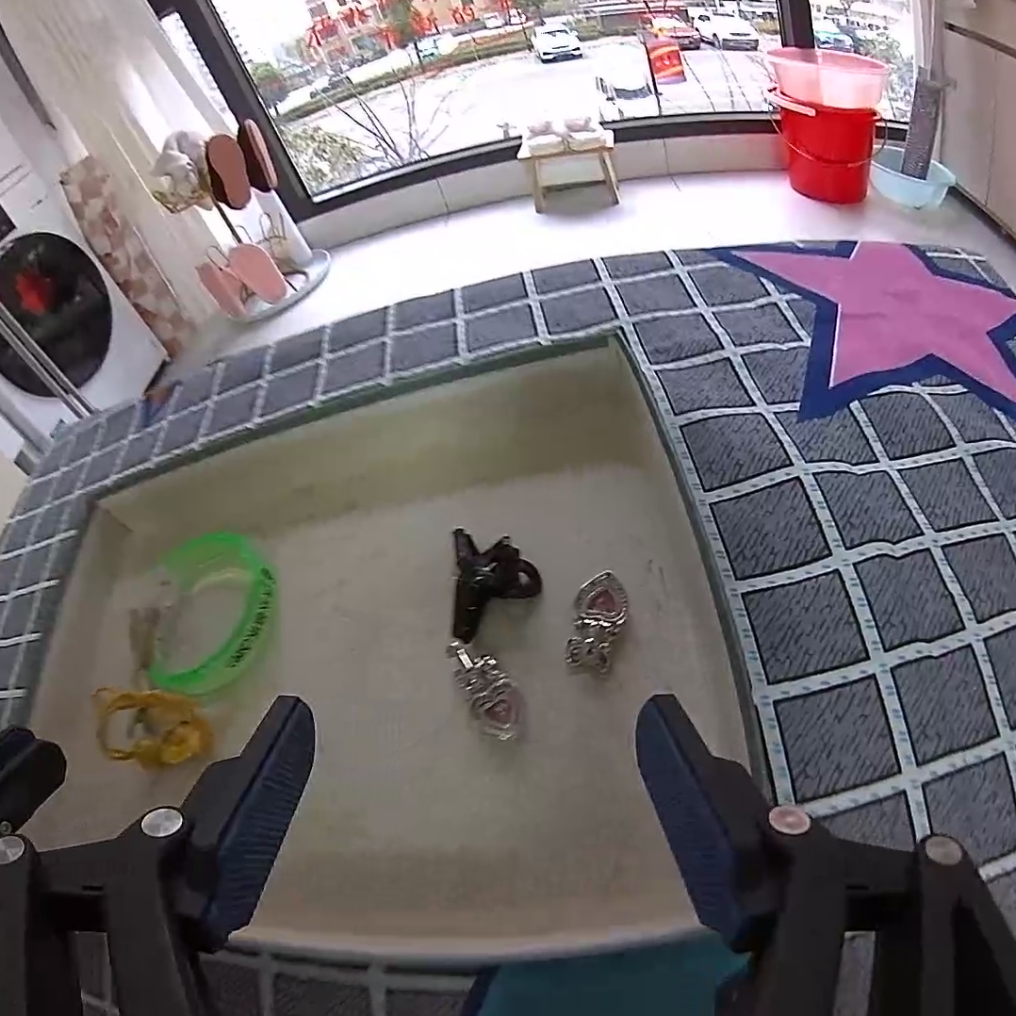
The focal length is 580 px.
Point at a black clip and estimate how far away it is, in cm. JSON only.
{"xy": [496, 572], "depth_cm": 19.4}
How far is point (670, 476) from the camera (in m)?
0.184
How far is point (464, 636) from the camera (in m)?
0.196
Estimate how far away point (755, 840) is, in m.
0.069
